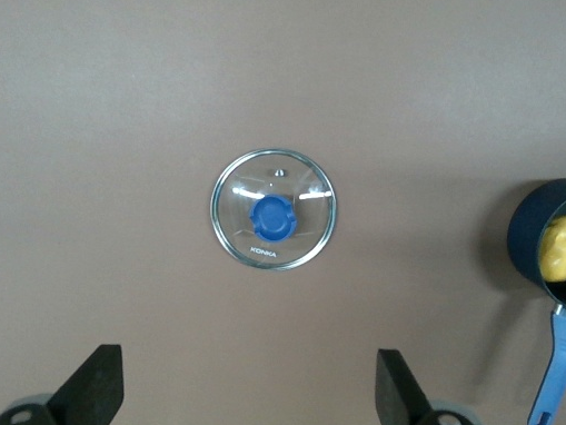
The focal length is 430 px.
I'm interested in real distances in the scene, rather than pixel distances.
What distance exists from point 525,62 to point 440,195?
203 mm

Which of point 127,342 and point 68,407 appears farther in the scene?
point 127,342

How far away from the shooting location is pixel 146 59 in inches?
21.93

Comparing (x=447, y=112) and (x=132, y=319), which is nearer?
(x=447, y=112)

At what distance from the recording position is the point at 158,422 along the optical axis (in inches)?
26.15

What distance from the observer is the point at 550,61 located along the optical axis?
0.567 m

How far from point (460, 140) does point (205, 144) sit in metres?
0.347

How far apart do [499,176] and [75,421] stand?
0.606 meters

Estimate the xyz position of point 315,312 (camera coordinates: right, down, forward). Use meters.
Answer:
(0.047, 0.146, 0.632)

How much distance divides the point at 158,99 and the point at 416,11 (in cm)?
35.4

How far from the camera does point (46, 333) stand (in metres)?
0.632

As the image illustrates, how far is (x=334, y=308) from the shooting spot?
2.072 ft

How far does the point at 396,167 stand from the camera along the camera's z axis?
23.32 inches

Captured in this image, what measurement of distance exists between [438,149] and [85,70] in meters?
0.483

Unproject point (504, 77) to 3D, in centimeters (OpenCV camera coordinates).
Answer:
(29.3, -17.9, 57.0)

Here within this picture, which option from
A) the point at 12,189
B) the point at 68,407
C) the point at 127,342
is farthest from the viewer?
the point at 127,342

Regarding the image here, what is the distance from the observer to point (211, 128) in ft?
1.893

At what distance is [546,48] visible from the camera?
22.20 inches

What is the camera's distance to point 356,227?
609 millimetres

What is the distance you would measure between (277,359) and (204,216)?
243mm

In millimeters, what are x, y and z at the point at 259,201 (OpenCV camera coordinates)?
(-30, -14, 549)

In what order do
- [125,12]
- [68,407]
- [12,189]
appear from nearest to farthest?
1. [68,407]
2. [125,12]
3. [12,189]

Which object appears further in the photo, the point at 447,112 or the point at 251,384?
the point at 251,384
